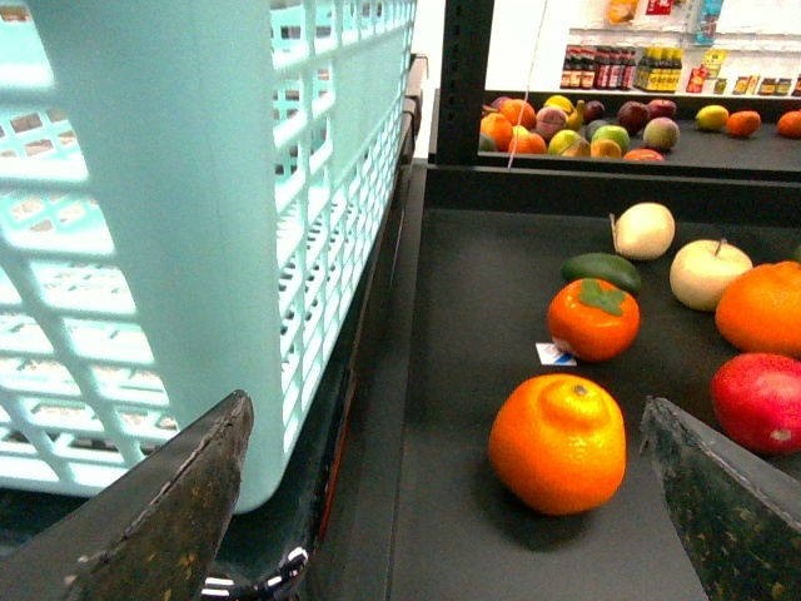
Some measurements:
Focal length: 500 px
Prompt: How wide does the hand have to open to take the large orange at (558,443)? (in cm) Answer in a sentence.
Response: The physical width of the large orange at (558,443) comes out to 9 cm.

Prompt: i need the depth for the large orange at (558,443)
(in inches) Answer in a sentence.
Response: Along the camera's viewing axis, the large orange at (558,443) is 12 in out.

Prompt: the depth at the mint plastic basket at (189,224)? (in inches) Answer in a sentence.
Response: In camera coordinates, the mint plastic basket at (189,224) has a depth of 4 in.

